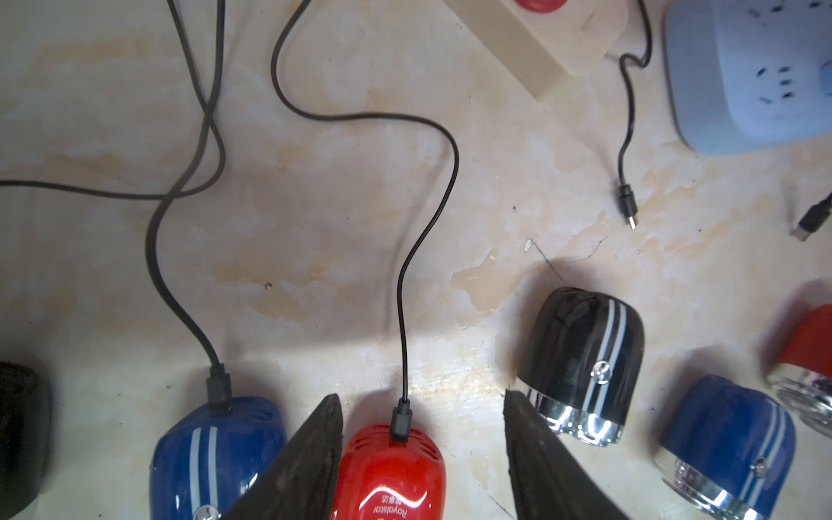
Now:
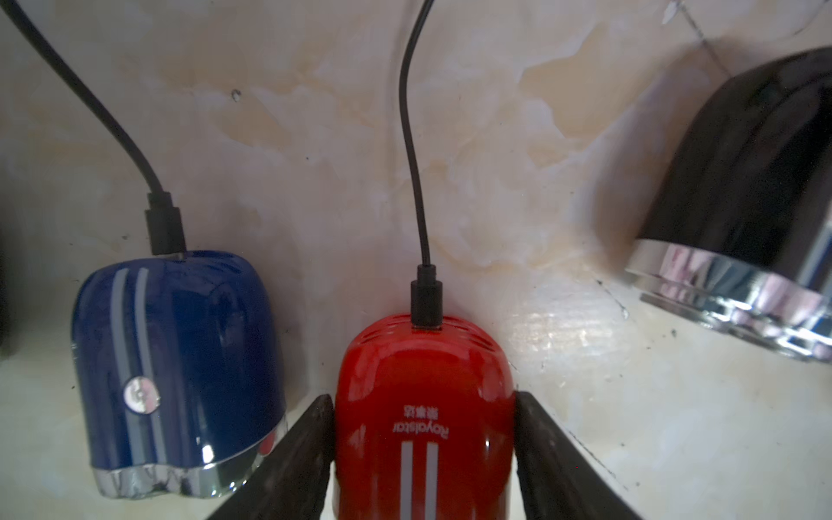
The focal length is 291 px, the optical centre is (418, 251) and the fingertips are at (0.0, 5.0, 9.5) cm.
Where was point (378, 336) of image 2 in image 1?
[365, 444]
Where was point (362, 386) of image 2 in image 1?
[351, 486]
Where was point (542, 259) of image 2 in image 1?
[467, 383]
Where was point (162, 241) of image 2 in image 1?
[220, 402]
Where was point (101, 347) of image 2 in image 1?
[178, 484]
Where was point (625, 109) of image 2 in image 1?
[509, 294]
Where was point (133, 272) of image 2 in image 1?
[205, 430]
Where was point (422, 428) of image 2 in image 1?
[391, 510]
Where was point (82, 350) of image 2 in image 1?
[158, 485]
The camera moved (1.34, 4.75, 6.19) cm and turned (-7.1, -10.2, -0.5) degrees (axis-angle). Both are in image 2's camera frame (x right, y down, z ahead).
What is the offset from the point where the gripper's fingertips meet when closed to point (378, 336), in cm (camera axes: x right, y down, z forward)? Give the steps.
In image 1: (365, 444)
Lens distortion: small, but non-square pixels can throw off triangulation
Depth by eye ≈ 8.6 cm
Right of the camera = (x - centre x) · depth / focal length = (378 - 418) · 8.6 / 291 = -1.2 cm
Down from the camera = (y - centre y) · depth / focal length = (336 - 251) · 8.6 / 291 = 2.5 cm
From the fingertips = (right, down, depth) - fingertips = (-1.2, 2.5, 8.6) - (0.0, 5.0, 9.5) = (-1.2, -2.5, -0.9) cm
If I closed now, would that point be between the fingertips? no
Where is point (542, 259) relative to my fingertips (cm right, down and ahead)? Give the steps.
In image 1: (467, 383)
Lens distortion: small, but non-square pixels can throw off triangulation
Depth by eye ≈ 10.2 cm
Right of the camera = (x - centre x) · depth / focal length = (542 - 418) · 10.2 / 291 = 4.3 cm
Down from the camera = (y - centre y) · depth / focal length = (259 - 251) · 10.2 / 291 = 0.3 cm
From the fingertips = (right, down, depth) - fingertips = (4.3, 0.3, 10.2) - (0.0, 5.0, 9.5) = (4.3, -4.7, 0.7) cm
If I closed now, would that point be between the fingertips? no
